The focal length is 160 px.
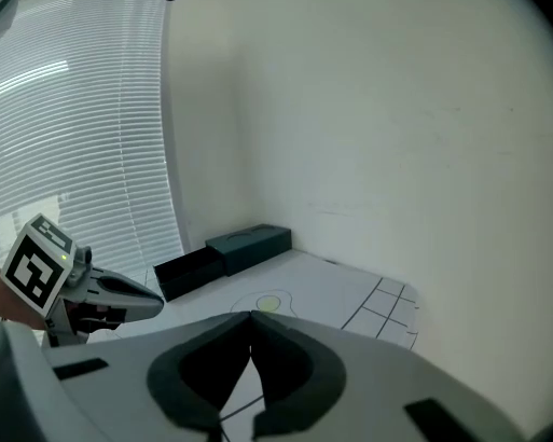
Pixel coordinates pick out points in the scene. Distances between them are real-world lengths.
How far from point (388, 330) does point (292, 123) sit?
501mm

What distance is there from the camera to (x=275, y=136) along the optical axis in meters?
0.48

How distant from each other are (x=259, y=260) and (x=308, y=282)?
16.0 centimetres

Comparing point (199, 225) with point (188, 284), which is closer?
point (188, 284)

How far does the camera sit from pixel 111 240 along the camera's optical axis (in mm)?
379

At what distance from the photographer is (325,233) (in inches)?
16.77

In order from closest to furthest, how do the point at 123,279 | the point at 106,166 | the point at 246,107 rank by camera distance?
1. the point at 123,279
2. the point at 106,166
3. the point at 246,107

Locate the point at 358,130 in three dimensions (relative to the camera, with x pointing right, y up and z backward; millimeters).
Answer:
(173, 187, -309)

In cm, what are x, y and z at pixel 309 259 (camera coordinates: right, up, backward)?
(9.3, -10.4, -44.2)

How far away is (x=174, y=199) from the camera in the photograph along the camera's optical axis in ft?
1.61

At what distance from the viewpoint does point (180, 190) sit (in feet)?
1.64

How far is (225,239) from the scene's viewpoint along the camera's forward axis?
18.39 inches

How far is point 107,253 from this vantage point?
1.206 ft

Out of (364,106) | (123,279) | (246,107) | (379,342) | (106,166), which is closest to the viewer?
(379,342)

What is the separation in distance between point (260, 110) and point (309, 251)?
48.6 cm

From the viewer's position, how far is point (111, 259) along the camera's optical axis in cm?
37.7

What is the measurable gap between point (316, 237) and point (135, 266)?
0.61 metres

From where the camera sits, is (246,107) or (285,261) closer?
(285,261)

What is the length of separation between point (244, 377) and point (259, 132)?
62.9 centimetres

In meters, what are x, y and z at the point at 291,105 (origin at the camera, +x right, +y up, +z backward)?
(0.050, 0.321, -0.410)

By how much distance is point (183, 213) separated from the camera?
514 millimetres

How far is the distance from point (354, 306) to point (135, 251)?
654 millimetres

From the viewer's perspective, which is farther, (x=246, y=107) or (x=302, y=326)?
(x=246, y=107)
